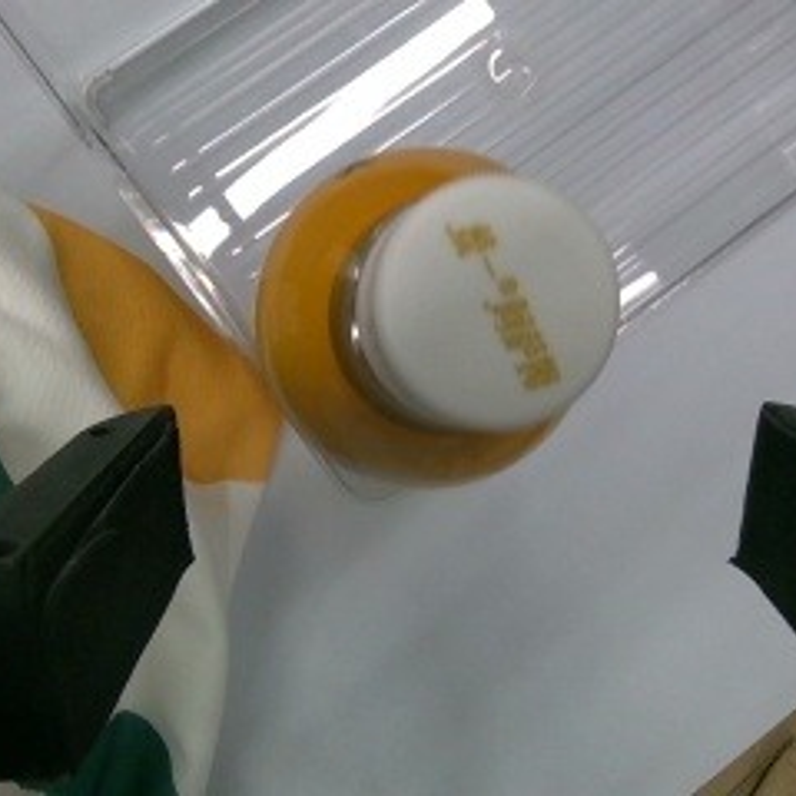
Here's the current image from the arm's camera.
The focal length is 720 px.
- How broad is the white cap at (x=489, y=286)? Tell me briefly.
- Best guess: 2.9 cm.
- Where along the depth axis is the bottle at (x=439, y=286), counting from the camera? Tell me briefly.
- Depth: 7.8 cm.
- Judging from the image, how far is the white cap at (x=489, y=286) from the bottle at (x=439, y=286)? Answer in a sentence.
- It's about 0.6 cm.
